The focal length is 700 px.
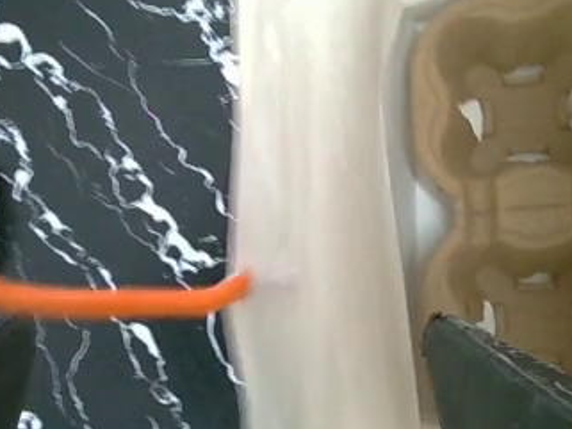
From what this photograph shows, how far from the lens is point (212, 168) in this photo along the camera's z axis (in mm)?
419

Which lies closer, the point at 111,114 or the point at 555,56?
the point at 555,56

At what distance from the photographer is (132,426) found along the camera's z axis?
0.414 metres

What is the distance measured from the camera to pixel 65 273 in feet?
1.441

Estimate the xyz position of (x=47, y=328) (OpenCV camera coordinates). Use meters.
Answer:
(-0.155, 0.074, 0.439)

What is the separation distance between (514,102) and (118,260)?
0.805 feet

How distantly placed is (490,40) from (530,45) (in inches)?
0.69

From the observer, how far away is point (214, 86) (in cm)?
42.5

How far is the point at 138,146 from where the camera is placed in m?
0.435

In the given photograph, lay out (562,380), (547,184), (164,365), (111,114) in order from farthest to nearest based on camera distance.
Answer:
(111,114)
(164,365)
(547,184)
(562,380)

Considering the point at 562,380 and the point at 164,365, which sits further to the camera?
the point at 164,365

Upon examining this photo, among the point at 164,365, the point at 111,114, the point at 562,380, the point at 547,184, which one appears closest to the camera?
the point at 562,380

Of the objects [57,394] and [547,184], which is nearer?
[547,184]

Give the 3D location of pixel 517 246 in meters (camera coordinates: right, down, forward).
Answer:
(0.102, 0.015, 0.316)

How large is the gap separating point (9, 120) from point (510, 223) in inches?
13.04

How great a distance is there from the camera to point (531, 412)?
0.327ft

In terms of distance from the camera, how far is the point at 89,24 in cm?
45.5

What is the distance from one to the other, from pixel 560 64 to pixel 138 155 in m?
0.244

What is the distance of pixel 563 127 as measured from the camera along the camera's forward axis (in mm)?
329

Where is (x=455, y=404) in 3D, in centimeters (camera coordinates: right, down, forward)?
(3.2, 3.6, 13.1)

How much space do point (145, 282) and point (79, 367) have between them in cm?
7.1

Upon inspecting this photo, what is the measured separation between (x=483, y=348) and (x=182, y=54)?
350 mm

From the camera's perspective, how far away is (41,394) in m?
0.435
